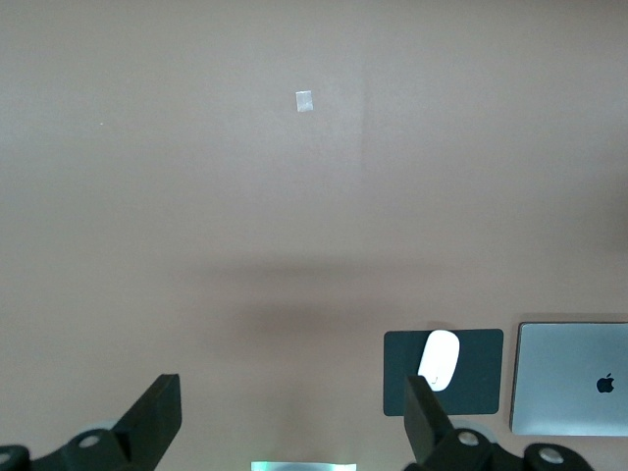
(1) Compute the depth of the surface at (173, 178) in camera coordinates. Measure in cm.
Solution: I'd say 61 cm.
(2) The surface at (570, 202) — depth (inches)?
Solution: 24 in from the camera.
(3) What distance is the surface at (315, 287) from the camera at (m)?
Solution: Approximately 0.65 m.
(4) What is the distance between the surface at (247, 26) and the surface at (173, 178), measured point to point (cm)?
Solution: Looks like 26 cm.
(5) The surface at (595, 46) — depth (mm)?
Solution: 572 mm, roughly.
